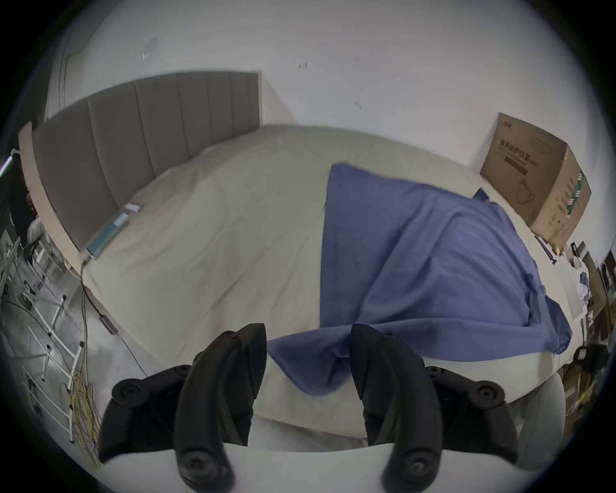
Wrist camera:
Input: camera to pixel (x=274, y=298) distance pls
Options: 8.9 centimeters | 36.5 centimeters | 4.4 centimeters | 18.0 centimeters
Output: 18.0 centimeters
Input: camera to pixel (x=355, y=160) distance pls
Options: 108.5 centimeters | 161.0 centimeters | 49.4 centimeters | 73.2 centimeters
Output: 49.4 centimeters
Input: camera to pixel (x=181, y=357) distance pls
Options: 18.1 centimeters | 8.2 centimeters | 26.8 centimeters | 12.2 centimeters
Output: 12.2 centimeters
